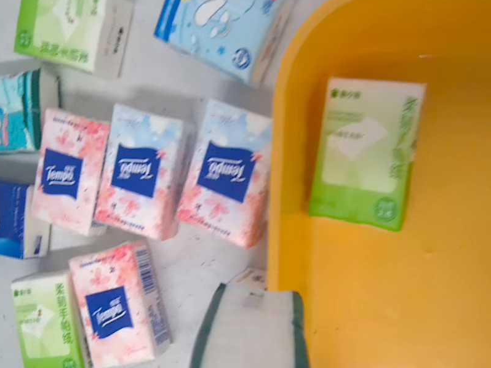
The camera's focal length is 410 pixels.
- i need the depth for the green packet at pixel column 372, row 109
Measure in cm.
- Roughly 21.8 centimetres.
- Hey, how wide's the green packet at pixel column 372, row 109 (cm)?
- 4.9 centimetres, roughly.
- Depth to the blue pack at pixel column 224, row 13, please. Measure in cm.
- Roughly 24.6 centimetres from the viewpoint.
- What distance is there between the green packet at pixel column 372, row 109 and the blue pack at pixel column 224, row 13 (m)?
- ~0.103 metres
